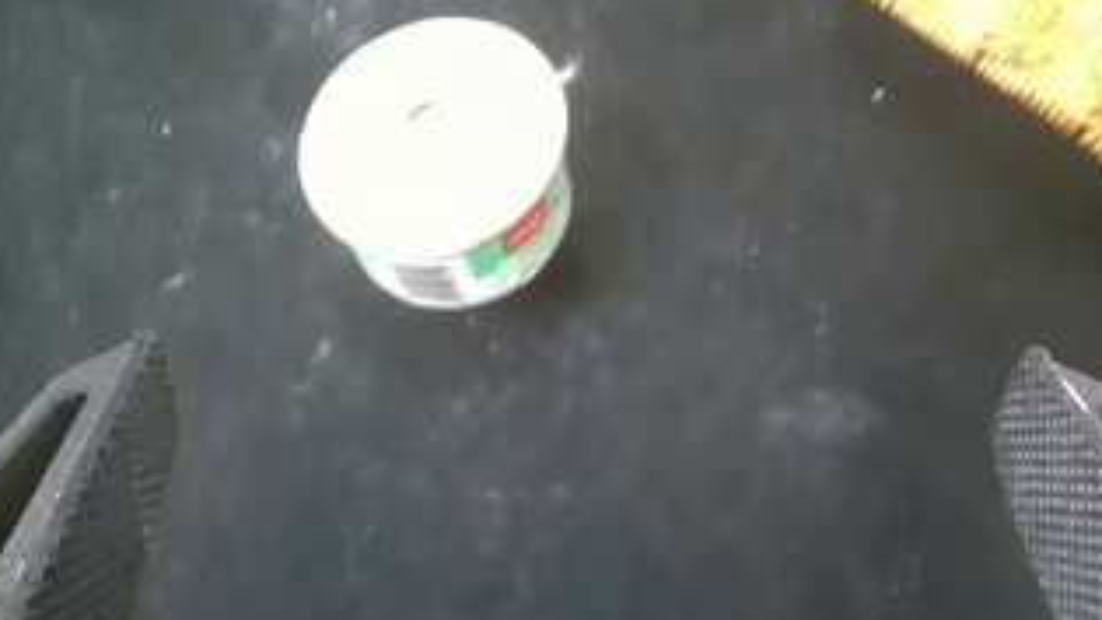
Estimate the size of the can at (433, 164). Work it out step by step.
True size ≈ 7.2 cm
Opposite edges: (423, 23), (445, 309)
Size in pixels = √((445 − 423)² + (309 − 23)²) = 287 px
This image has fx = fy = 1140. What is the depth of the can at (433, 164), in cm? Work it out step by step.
Distance from the camera = focal length × true size ÷ size in pixels = 1140 × 7.2 ÷ 287 = 28.6 cm
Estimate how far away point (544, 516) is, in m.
0.278
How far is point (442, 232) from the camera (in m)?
0.268
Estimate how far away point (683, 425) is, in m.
0.278
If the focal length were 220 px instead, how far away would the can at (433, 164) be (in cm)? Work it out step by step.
Distance from the camera = focal length × true size ÷ size in pixels = 220 × 7.2 ÷ 287 = 5.5 cm
